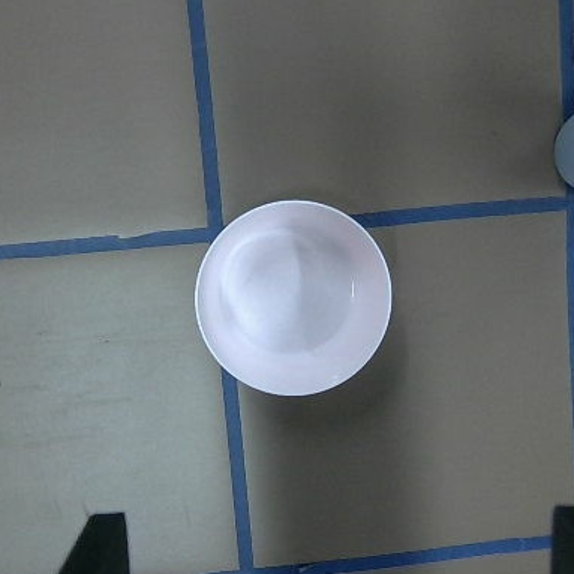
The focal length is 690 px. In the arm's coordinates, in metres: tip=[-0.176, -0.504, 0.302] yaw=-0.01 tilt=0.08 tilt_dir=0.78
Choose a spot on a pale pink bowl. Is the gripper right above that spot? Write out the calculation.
Pale pink bowl: pixel (295, 295)
Going straight down, the gripper lands at: (278, 335)
Offset right in the picture ≈ 0.012 m
Offset up in the picture ≈ 0.026 m
Picture right, in the arm's axes = (cos(yaw), sin(yaw)) = (cos(-0.01), sin(-0.01)) = (1.000, -0.010)
Picture up, in the arm's axes = (-sin(yaw), cos(yaw)) = (0.010, 1.000)
Move = offset right × picture right + offset up × picture up = 0.012 × (1.000, -0.010) + 0.026 × (0.010, 1.000) = (0.012, 0.026) m
Goal = tip + move = (-0.176, -0.504) + (0.012, 0.026) = (-0.164, -0.478) m
Length of the move = √(0.012² + 0.026²) = 0.029 m
Lined up (within 0.02 m)? 0.029 ≥ 0.02, so no
